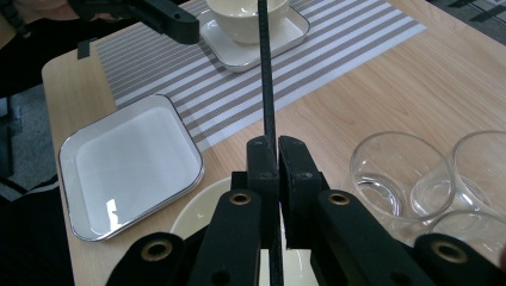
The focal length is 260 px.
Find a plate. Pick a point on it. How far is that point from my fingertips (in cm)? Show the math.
Where the fingertips would meet: at (272, 157), depth: about 11.2 cm
Plate: at (133, 166), depth: about 31.5 cm
Ahead = object depth - fingertip depth = 31.5 - 11.2 = 20.3 cm
Right of the fingertips: about -15.4 cm
Down from the fingertips: about 2.2 cm
Total distance = sqrt(ahead^2 + right^2 + down^2) = sqrt(20.3^2 + (-15.4)^2 + 2.2^2) = 25.6 cm
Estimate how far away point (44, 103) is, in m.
1.315
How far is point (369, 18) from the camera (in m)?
0.407
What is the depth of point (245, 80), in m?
0.369
